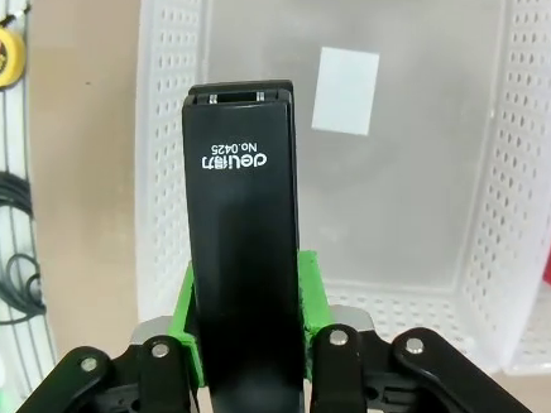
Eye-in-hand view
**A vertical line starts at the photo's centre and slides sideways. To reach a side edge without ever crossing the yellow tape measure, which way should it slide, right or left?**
right

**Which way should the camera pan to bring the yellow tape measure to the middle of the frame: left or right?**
left

